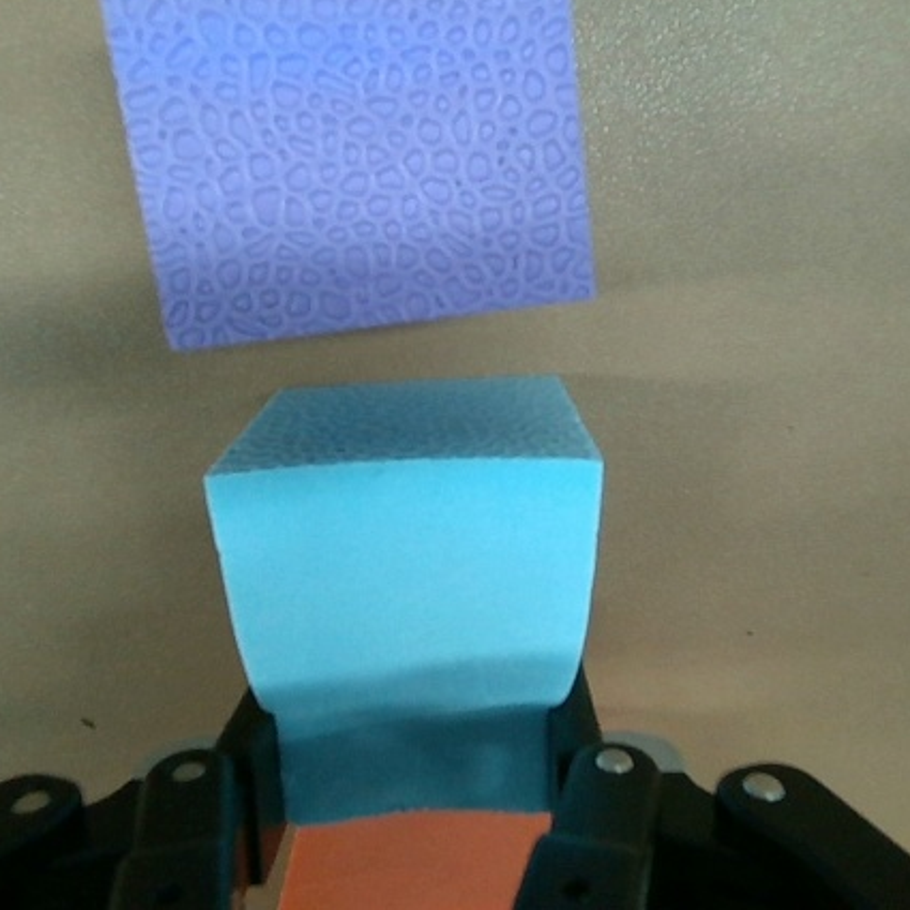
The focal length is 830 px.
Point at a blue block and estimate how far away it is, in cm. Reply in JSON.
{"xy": [407, 555], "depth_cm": 11.9}
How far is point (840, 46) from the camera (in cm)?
16.2
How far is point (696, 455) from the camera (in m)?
0.181
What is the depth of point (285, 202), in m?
0.103
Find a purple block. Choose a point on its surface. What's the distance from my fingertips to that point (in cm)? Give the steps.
Where the fingertips would meet: pixel (424, 701), depth ≈ 16.4 cm
Purple block: pixel (362, 110), depth ≈ 10.0 cm
Forward = object depth - fingertip depth = 10.0 - 16.4 = -6.4 cm
Right of the fingertips ≈ -0.3 cm
Down from the fingertips ≈ -9.5 cm
Total distance = √(forward² + right² + down²) = √((-6.4)² + (-0.3)² + (-9.5)²) = 11.5 cm
